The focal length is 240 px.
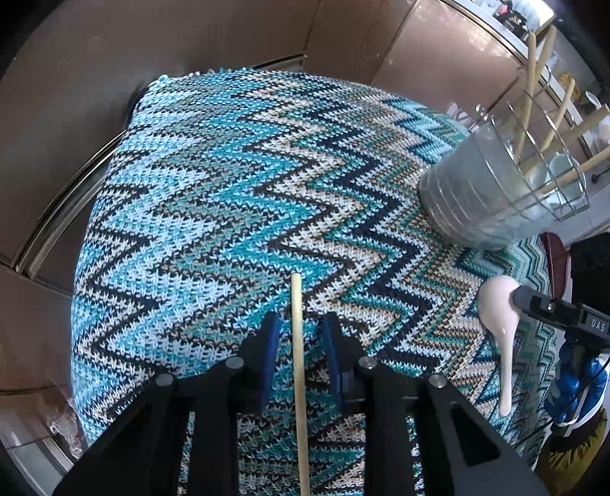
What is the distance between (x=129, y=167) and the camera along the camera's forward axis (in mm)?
131

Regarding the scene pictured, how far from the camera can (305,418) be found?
0.11 metres

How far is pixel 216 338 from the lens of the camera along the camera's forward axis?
0.374 feet

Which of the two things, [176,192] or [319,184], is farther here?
[319,184]

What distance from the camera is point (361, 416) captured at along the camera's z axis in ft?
0.38

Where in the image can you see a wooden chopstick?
[298,366]

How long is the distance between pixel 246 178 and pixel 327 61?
50.5cm

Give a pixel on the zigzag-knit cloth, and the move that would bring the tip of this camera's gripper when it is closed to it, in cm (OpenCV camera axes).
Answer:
[214, 183], offset (-5.8, -8.3, 1.2)

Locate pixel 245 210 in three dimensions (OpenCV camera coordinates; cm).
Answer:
(-3.5, -2.9, 14.2)

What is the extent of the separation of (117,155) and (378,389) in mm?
226

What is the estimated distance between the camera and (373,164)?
0.592 ft

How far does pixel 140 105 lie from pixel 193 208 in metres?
0.16

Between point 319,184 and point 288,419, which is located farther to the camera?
point 319,184

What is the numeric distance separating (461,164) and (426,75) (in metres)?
0.88

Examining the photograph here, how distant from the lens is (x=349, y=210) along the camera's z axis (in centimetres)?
15.8

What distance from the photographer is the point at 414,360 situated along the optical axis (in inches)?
5.27

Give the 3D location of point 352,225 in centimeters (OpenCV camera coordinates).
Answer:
(3.4, -2.2, 15.5)

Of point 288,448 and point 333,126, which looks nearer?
point 288,448

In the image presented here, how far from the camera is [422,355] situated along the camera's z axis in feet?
0.45
